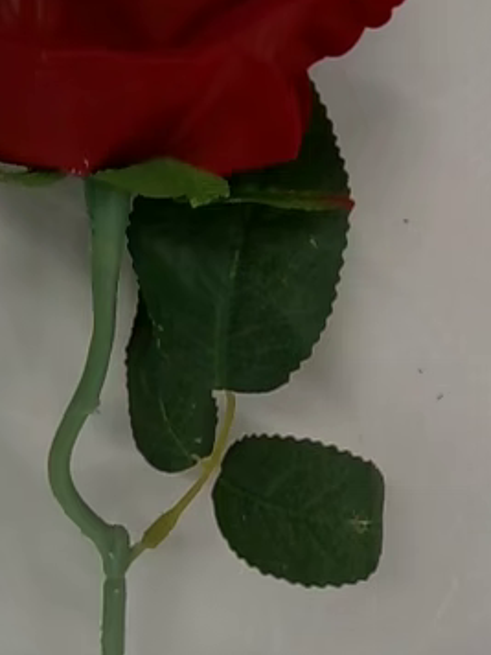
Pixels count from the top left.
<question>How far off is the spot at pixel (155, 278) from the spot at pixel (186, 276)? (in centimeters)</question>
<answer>0.6</answer>
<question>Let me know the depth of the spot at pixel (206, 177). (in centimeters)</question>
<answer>12.4</answer>
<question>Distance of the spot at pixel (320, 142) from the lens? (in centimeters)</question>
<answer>14.2</answer>
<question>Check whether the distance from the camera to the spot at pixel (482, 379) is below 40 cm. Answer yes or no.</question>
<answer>Yes</answer>
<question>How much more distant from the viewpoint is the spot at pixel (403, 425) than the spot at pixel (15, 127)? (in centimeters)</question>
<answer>6.6</answer>
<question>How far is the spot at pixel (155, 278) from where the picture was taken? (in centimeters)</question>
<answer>14.4</answer>
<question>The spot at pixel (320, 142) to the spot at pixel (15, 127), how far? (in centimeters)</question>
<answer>5.6</answer>
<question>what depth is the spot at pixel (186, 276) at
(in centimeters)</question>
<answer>14.2</answer>
